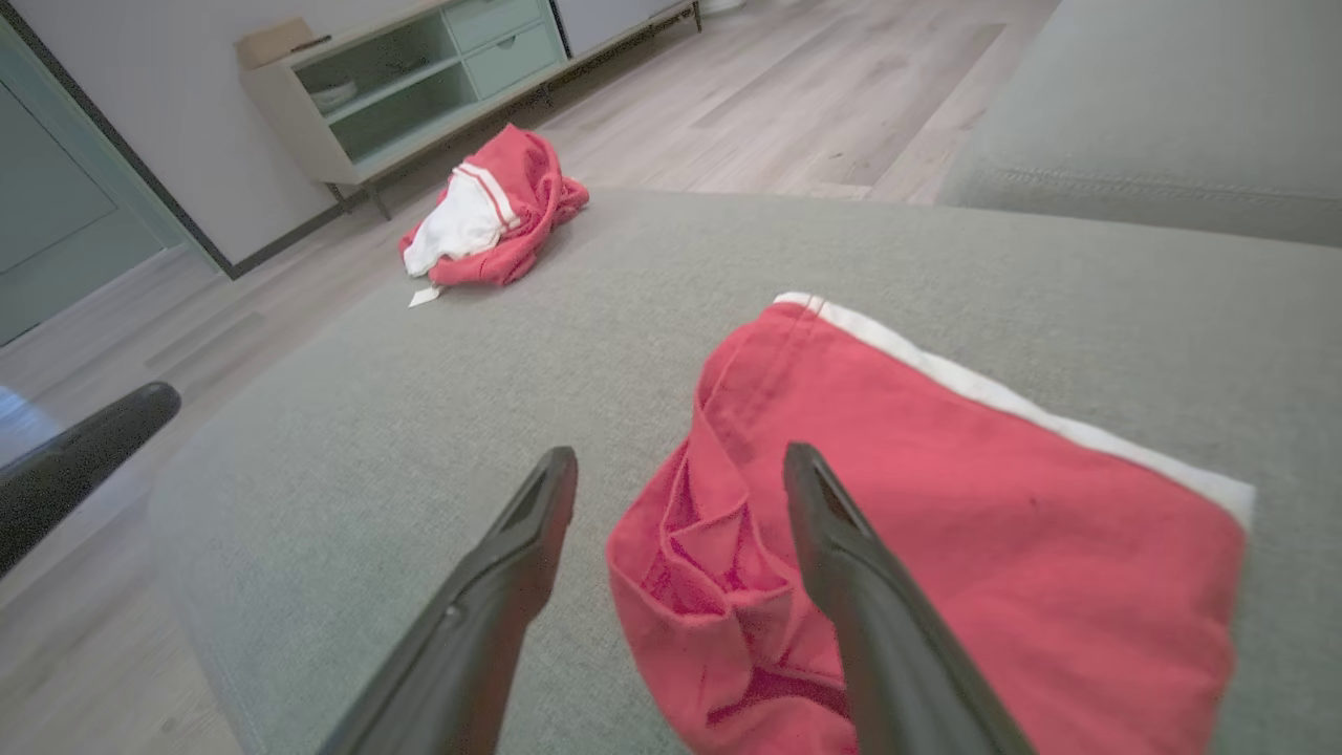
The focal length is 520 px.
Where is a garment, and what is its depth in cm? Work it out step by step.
Location: (510, 197)
Opposite edges: (435, 285), (552, 149)
Size in the image = √((552 - 435)² + (285 - 149)²) = 179 px
Real size ≈ 15.3 cm
Depth = focal length × real size / size in the image = 520 × 15.3 / 179 = 44.4 cm
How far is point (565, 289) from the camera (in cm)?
37.0
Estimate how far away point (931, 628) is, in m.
0.065
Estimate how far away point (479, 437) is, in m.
0.287
